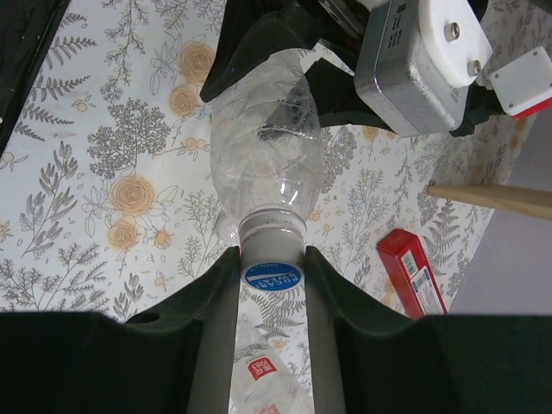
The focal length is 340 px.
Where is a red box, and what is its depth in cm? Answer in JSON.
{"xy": [401, 252], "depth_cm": 47.5}
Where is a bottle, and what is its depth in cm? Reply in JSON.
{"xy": [267, 161], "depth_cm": 16.2}
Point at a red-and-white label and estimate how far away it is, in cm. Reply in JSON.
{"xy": [260, 366], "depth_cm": 33.8}
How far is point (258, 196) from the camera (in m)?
0.155
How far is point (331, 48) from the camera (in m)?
0.186
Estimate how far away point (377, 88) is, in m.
0.116
